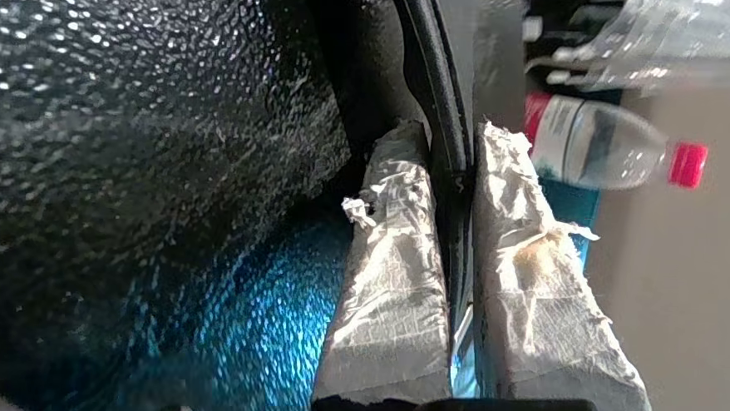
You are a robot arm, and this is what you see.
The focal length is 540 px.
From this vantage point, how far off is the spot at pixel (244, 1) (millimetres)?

155 millimetres

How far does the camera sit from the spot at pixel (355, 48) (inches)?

8.0 inches

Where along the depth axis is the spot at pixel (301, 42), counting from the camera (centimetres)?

17.9 centimetres

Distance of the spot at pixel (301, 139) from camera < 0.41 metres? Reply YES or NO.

YES

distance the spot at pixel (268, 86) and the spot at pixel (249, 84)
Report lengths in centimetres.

0.9 centimetres

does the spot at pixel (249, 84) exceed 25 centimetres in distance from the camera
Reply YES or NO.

NO

